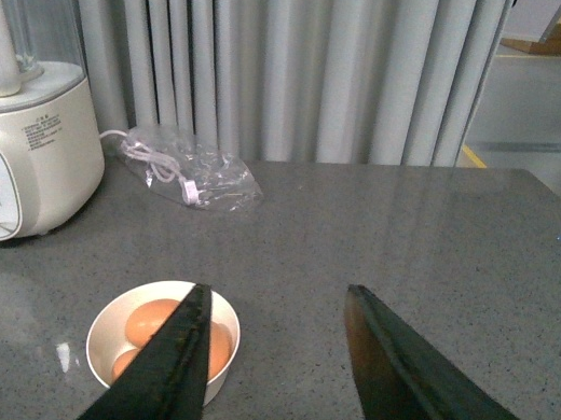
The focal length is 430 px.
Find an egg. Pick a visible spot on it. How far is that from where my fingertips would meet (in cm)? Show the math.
Where the fingertips would meet: at (269, 296), depth ≈ 10.0 cm
Egg: at (145, 321), depth ≈ 36.2 cm
Ahead = object depth − fingertip depth = 36.2 − 10.0 = 26.2 cm
Right of the fingertips ≈ -8.4 cm
Down from the fingertips ≈ 8.0 cm
Distance = √(ahead² + right² + down²) = √(26.2² + (-8.4)² + 8.0²) = 28.7 cm
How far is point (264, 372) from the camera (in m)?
0.362
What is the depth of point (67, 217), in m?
0.533
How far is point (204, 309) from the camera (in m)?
0.088
